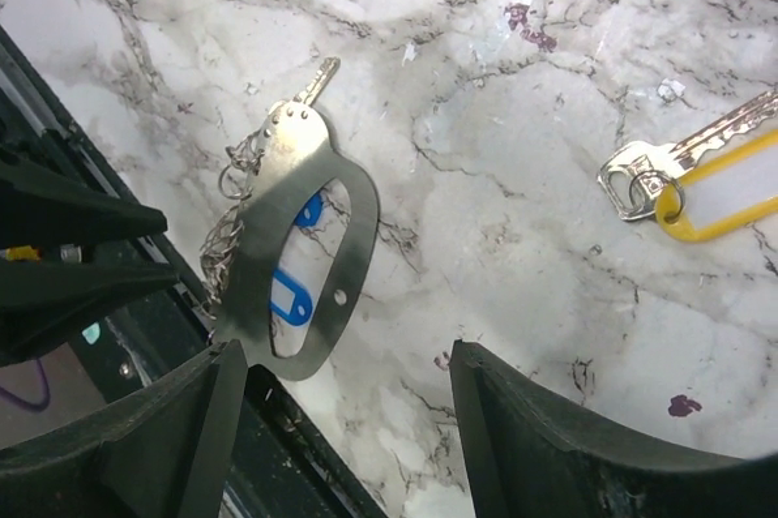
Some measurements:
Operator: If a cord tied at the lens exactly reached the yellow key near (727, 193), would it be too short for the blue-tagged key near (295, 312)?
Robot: yes
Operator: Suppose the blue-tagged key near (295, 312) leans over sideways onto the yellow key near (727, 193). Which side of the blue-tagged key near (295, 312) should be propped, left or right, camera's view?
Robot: right
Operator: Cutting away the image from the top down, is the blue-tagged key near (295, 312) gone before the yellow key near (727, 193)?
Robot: no
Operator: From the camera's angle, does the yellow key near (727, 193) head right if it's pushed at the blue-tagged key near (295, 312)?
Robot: no
